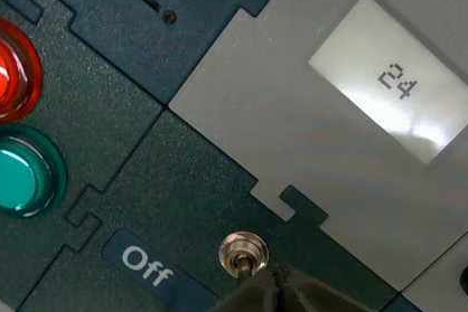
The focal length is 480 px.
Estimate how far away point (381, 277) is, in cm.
16.2
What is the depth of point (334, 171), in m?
0.151
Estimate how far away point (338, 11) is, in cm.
13.6
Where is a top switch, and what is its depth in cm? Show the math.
Pixel: (243, 251)
Endpoints: (220, 261), (267, 246)
Size in the image = sqrt((267 - 220)**2 + (261 - 246)**2) = 49 px
True size ~ 1.7 cm
Distance from the camera = focal length * true size / size in the image = 480 * 1.7 / 49 = 16.7 cm
